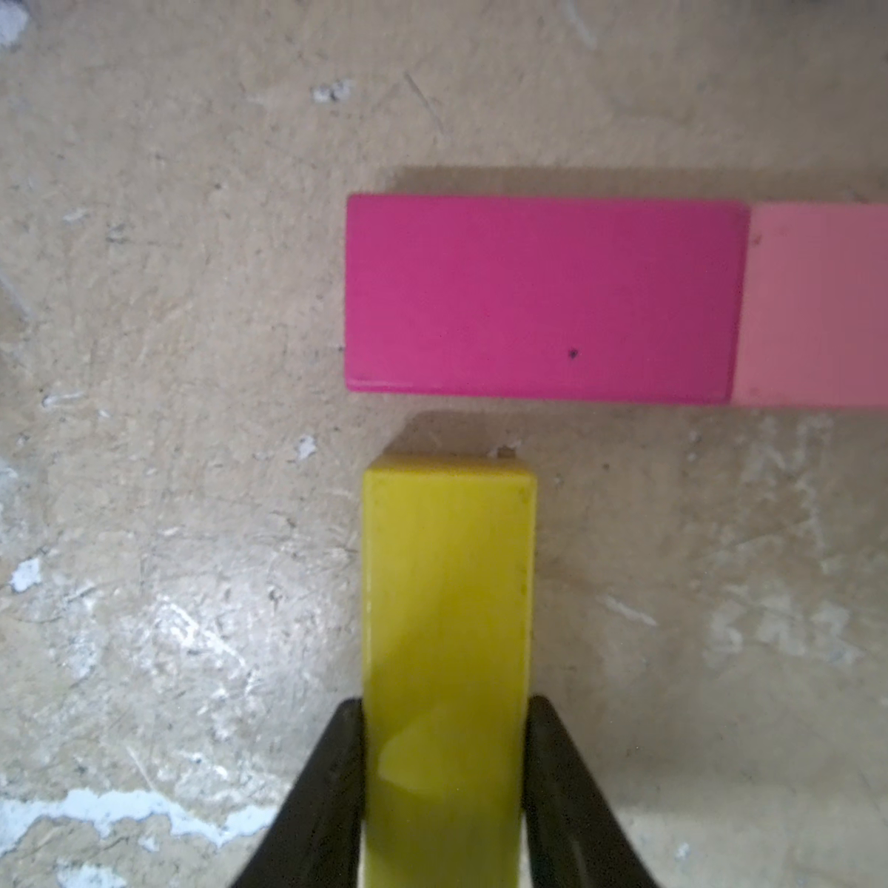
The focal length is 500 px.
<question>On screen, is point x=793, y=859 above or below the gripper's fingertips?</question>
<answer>below</answer>
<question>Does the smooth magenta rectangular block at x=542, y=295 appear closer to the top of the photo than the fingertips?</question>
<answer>yes</answer>
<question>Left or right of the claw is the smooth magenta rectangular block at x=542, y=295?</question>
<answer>right</answer>
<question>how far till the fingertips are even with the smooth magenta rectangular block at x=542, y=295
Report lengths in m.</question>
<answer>0.015</answer>
